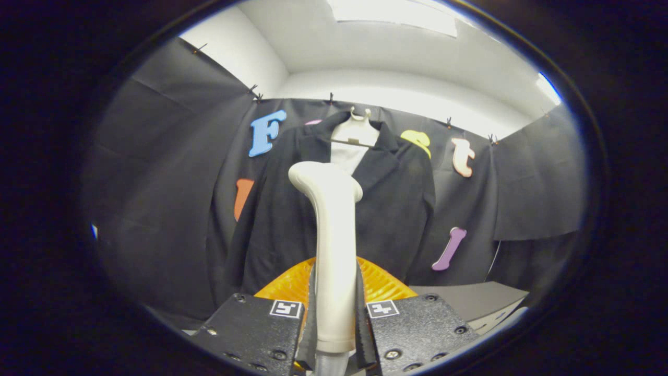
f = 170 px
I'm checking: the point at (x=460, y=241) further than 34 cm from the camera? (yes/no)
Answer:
Yes.
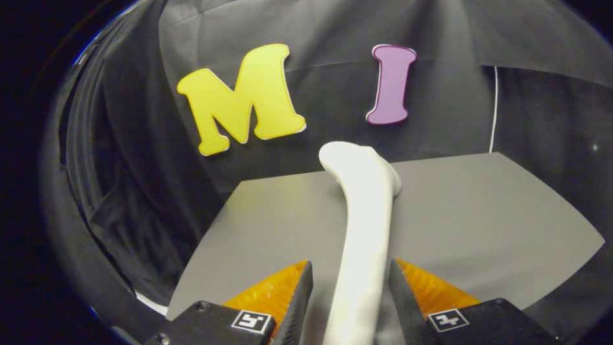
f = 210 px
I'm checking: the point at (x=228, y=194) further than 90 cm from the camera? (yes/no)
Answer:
No.
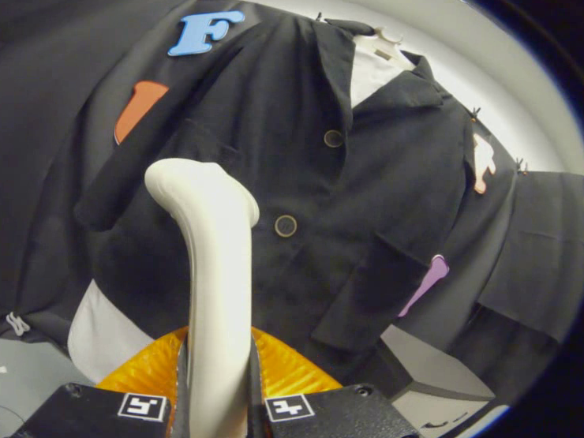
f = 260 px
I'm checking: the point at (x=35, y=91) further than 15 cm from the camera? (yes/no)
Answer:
Yes.
